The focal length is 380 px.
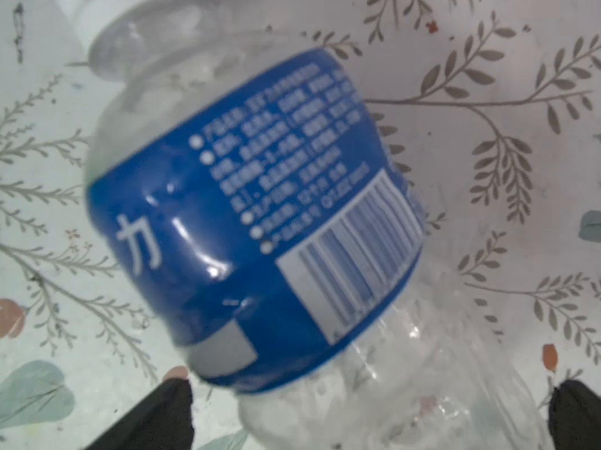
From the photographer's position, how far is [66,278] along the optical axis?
137mm

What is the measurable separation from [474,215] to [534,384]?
0.213 ft

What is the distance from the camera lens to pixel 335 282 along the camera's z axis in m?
0.068

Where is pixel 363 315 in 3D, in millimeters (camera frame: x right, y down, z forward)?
(12, 15, 70)

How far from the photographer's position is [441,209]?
0.126 metres

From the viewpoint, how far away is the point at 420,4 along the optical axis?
0.117m

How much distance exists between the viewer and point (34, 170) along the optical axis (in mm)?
132

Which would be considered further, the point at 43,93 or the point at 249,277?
the point at 43,93

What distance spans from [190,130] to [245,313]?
30 mm

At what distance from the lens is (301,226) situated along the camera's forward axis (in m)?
0.067

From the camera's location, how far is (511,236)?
0.126 metres

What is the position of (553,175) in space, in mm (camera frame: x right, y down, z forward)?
(91, -17, 122)

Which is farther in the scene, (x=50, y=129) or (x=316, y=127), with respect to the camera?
(x=50, y=129)

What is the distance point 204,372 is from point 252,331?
0.016 m

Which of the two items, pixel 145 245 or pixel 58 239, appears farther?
pixel 58 239

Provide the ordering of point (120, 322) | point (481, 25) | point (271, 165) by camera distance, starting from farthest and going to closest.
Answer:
point (120, 322) > point (481, 25) > point (271, 165)

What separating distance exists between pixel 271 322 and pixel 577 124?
0.125 m

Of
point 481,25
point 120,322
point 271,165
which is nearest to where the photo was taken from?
point 271,165

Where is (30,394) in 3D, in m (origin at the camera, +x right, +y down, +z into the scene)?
(-0.082, 0.049, 0.143)

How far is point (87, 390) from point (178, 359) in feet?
0.095

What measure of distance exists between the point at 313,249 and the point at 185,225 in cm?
2.1

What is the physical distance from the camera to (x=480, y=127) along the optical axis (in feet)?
0.398

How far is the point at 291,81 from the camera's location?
7.0 centimetres
